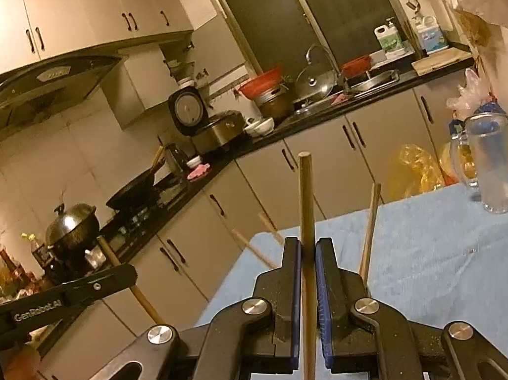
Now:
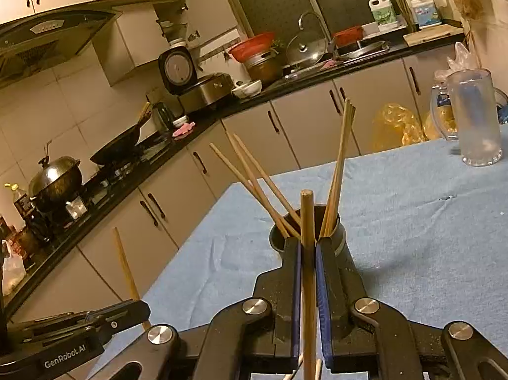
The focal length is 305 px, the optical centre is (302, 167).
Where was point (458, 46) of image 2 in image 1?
[468, 72]
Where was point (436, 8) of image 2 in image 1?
[442, 32]
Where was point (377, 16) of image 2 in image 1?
[384, 44]
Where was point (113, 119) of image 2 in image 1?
[127, 162]
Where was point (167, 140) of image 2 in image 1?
[182, 182]
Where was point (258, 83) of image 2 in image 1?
[270, 121]
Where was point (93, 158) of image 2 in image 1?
[109, 203]
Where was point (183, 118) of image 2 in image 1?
[197, 159]
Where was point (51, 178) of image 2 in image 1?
[69, 226]
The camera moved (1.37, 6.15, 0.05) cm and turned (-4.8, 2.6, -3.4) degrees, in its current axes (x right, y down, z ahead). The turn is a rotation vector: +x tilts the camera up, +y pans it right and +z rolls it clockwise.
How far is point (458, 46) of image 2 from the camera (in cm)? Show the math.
Same point in image 1: (468, 72)
Lens distortion: too large to triangulate
Depth ≈ 103.1 cm
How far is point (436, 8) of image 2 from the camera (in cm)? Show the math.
Same point in image 1: (442, 32)
Lens distortion: too large to triangulate
Depth ≈ 145.6 cm
